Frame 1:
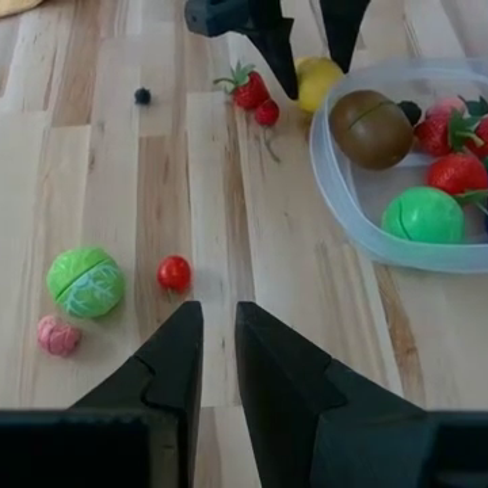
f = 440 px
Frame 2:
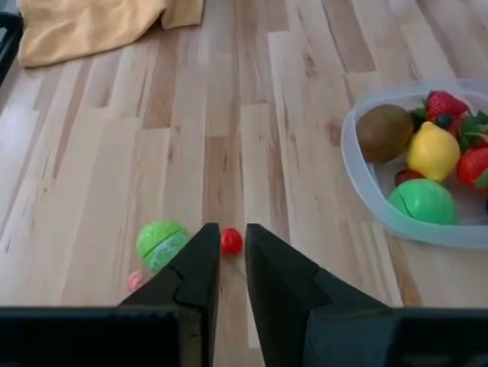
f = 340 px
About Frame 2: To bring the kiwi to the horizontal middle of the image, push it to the left.
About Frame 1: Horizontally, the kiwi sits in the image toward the right.
